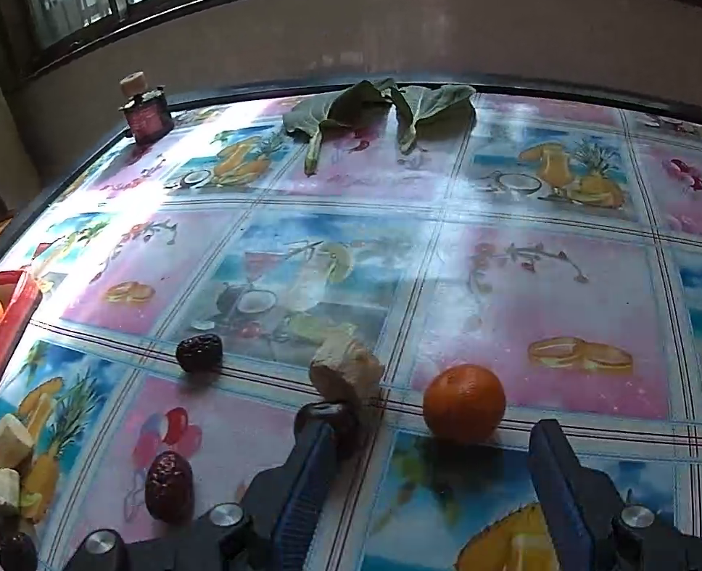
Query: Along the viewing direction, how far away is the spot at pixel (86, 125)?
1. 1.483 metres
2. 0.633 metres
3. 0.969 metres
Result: 1
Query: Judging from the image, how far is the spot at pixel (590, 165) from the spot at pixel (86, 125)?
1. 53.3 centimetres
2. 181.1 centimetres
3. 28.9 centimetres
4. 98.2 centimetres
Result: 2
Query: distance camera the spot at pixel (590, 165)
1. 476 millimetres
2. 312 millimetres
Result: 2
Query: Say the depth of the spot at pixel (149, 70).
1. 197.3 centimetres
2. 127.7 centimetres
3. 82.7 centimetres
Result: 2
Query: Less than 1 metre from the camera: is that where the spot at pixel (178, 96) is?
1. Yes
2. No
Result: 1
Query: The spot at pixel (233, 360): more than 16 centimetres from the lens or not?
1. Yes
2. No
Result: 1
